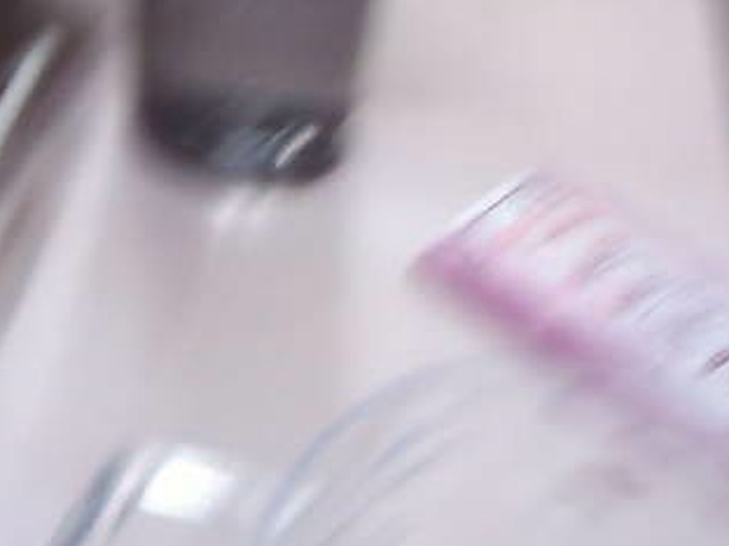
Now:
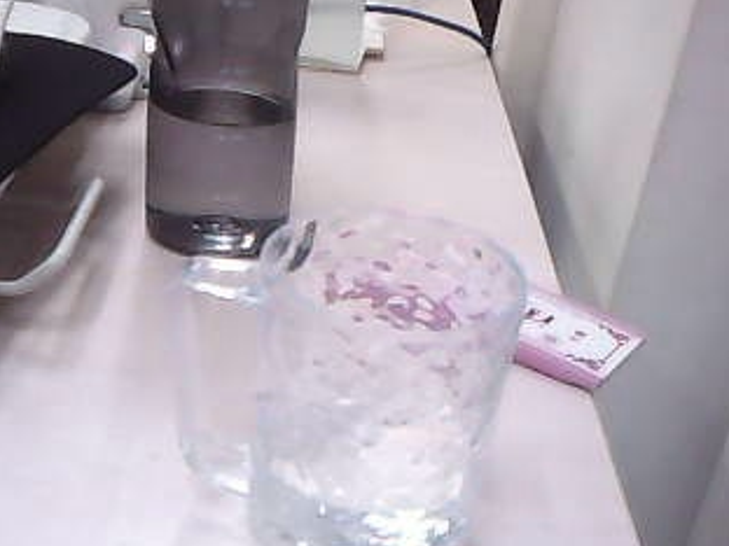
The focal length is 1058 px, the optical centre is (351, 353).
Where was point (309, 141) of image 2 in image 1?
out of view
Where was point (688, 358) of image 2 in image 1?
out of view
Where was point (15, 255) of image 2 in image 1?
out of view
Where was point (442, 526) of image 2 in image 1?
out of view
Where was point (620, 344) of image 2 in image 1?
out of view
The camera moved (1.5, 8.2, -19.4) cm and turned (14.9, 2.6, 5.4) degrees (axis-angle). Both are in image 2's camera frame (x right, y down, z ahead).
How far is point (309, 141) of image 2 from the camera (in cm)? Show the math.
Same point in image 1: out of view, so can't triangulate
Estimated depth: about 65.6 cm
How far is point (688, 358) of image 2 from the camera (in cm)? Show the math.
Same point in image 1: out of view, so can't triangulate
Estimated depth: about 55.3 cm
